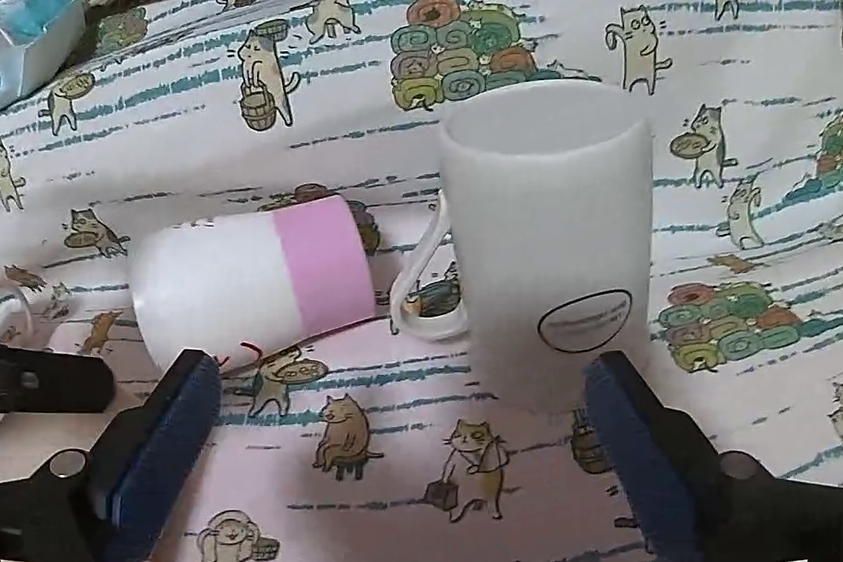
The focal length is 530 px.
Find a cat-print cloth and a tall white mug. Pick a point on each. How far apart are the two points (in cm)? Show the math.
Cat-print cloth: at (392, 555), depth ≈ 15.4 cm
Tall white mug: at (543, 204), depth ≈ 15.0 cm
Gap across the image ≈ 12.9 cm
Depth gap = 15.4 − 15.0 = 0.4 cm
Total distance = √(gap across the image² + depth gap²) = √(12.9² + 0.4²) = 12.9 cm
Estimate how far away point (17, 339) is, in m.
0.29
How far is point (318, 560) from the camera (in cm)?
15.5
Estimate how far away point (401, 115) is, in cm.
26.5
